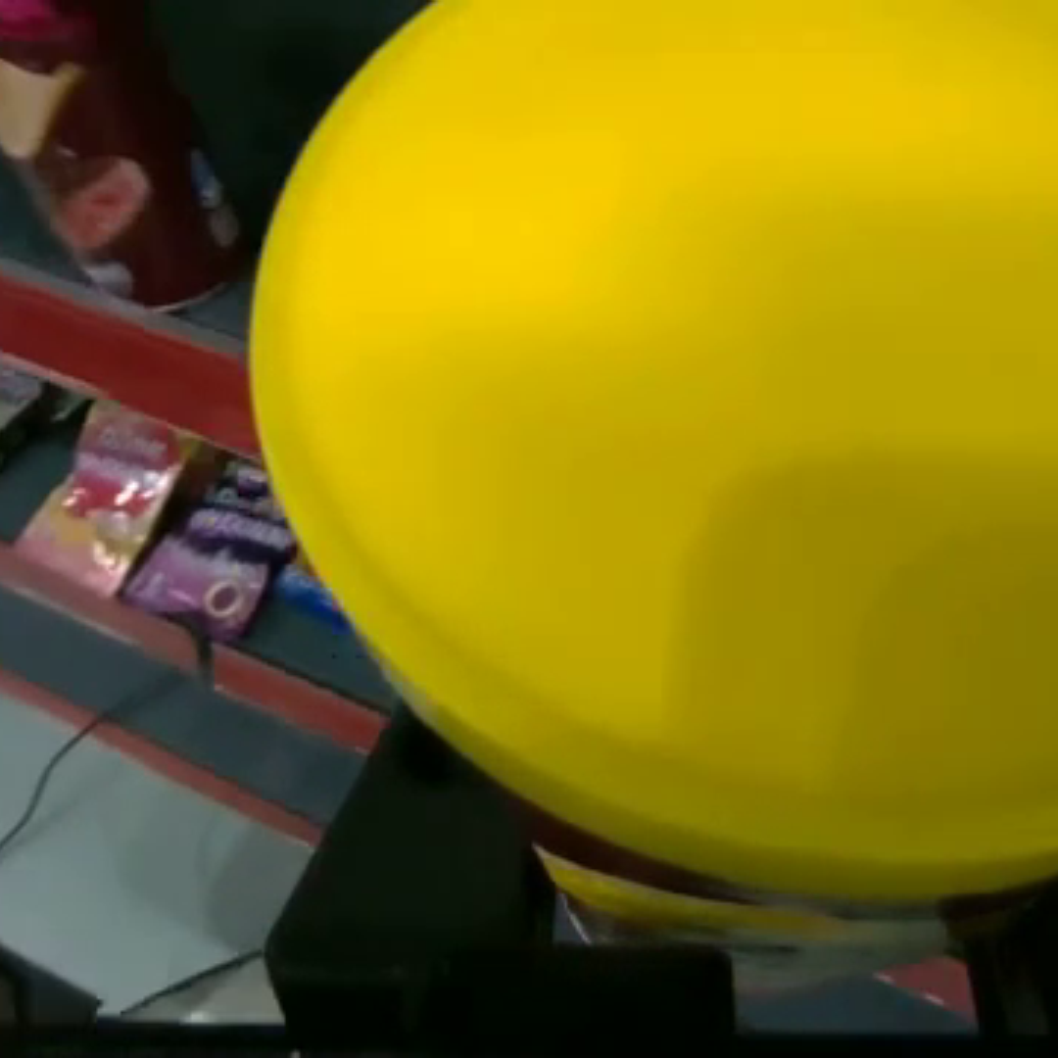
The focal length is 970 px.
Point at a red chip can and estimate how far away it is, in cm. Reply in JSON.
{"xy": [57, 63], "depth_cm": 29.6}
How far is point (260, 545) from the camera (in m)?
0.80
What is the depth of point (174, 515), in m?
0.82
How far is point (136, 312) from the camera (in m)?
0.38
